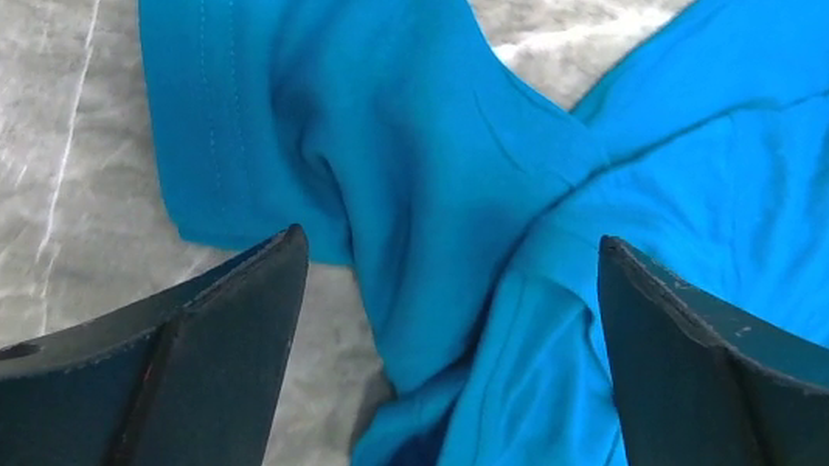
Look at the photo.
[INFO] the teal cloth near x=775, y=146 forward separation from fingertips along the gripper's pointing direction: 4.7 in
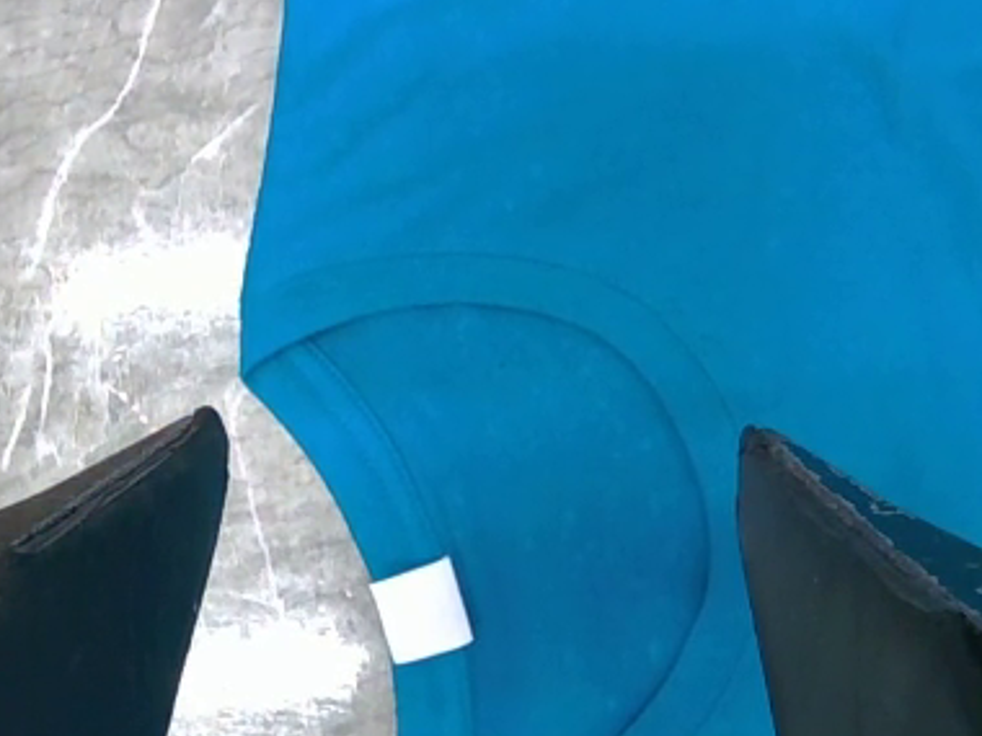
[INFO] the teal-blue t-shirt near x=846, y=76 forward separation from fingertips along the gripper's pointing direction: 6.9 in
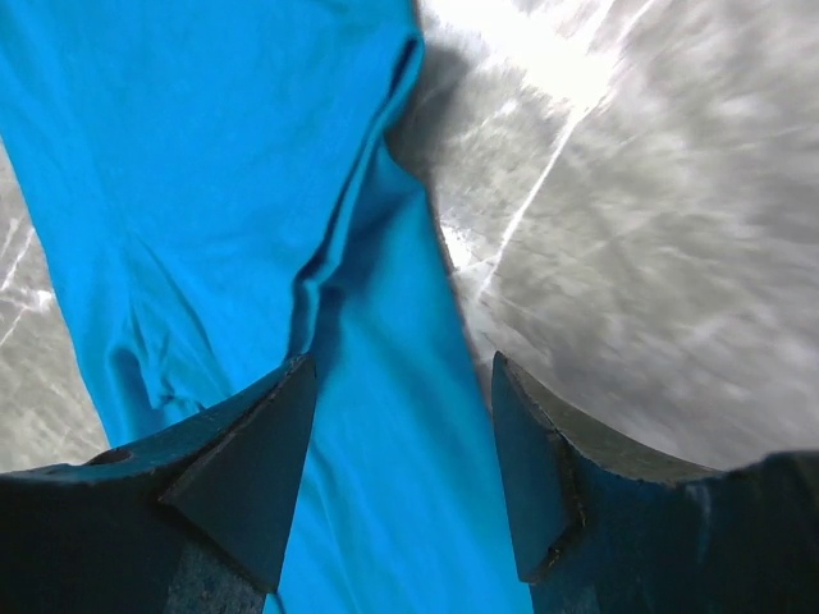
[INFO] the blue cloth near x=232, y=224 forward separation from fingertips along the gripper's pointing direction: 2.8 in
